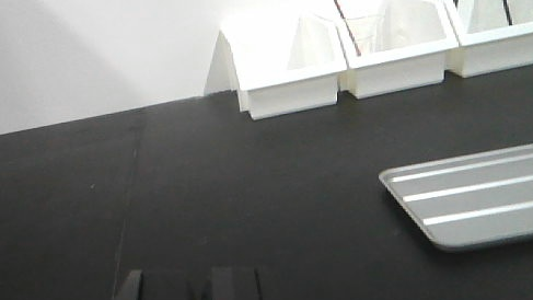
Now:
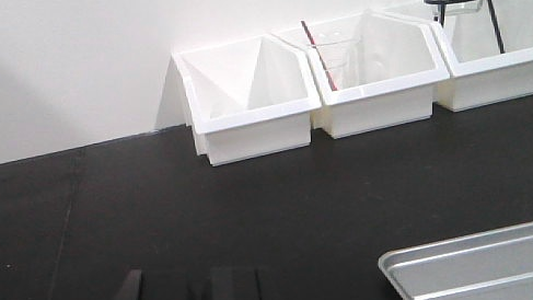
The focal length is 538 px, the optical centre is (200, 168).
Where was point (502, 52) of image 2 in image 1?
[509, 25]
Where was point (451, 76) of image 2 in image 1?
[460, 45]
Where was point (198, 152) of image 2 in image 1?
[241, 109]
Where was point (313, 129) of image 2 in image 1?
[340, 91]
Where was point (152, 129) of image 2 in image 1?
[202, 94]
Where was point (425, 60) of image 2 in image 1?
[437, 32]
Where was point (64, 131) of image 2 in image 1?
[127, 94]
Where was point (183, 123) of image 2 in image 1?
[228, 88]
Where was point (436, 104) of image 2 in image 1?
[448, 71]
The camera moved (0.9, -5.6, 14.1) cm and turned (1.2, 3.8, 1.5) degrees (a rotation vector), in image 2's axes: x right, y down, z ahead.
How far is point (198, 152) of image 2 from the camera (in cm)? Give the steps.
Same point in image 1: (241, 109)
Lens distortion: small
With the camera's turn undone = (241, 109) rotated by (-1.2, -3.8, -1.5) degrees = (204, 120)
Shift in y = 120 - 152 = -32 px
Pixels from centre = 120 - 168 = -48 px
Depth = (focal length * move down - pixels from centre * move ahead) / shift = (538 * (-5.6) - (-48) * 14.1) / (-32) = (-3012.8 - (-676.8)) / (-32) = -2336 / (-32) = 73.0 cm
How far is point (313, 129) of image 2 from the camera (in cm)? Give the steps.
Same point in image 1: (340, 91)
Lens distortion: small
With the camera's turn undone = (340, 91) rotated by (-1.2, -3.8, -1.5) degrees = (300, 100)
Shift in y = 100 - 129 = -29 px
Pixels from centre = 100 - 168 = -68 px
Depth = (focal length * move down - pixels from centre * move ahead) / shift = (538 * (-5.6) - (-68) * 14.1) / (-29) = (-3012.8 - (-958.8)) / (-29) = -2054 / (-29) = 70.8 cm
